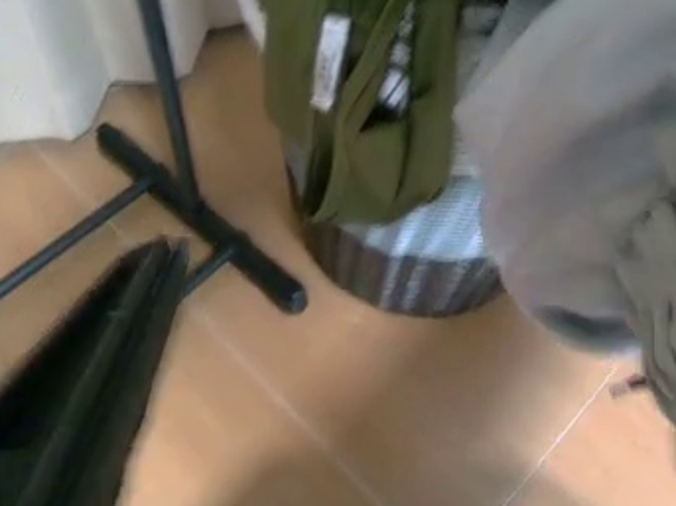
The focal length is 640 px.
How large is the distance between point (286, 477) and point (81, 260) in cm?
38.8

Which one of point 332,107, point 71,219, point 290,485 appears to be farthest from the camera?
point 71,219

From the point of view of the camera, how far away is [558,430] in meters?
0.797

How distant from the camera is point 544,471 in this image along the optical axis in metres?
0.771

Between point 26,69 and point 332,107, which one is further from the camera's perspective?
point 26,69

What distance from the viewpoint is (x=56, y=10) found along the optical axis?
0.832m

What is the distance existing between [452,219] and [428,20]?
243 millimetres

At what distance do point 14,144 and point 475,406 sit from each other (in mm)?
730

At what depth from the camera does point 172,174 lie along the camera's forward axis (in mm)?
912

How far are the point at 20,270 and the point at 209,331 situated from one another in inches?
9.47

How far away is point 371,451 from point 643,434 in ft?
1.161

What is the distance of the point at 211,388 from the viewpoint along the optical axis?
0.787 meters

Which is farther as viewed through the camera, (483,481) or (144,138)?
(144,138)

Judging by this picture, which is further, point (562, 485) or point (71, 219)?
point (71, 219)

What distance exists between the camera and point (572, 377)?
2.731 ft

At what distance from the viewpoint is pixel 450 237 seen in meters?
0.666

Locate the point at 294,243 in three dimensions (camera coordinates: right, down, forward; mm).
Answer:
(-59, -14, 890)

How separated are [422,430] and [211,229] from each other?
0.375 meters

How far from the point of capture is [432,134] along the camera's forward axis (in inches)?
18.71

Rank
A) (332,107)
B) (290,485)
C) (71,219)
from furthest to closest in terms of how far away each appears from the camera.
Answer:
1. (71,219)
2. (290,485)
3. (332,107)

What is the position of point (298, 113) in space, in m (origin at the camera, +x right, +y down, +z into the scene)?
(-0.030, -0.105, 0.495)

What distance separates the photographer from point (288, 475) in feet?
2.440

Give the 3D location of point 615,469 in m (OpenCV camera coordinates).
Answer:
(0.344, 0.269, 0.780)
